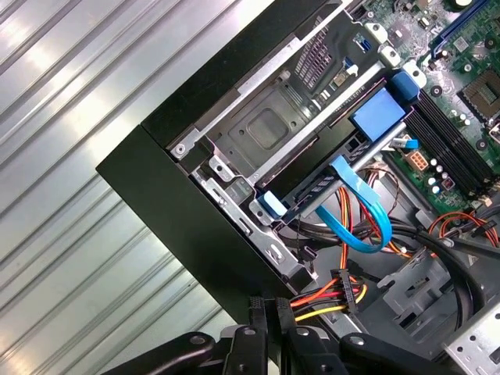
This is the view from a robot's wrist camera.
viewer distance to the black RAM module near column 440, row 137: 31.8cm
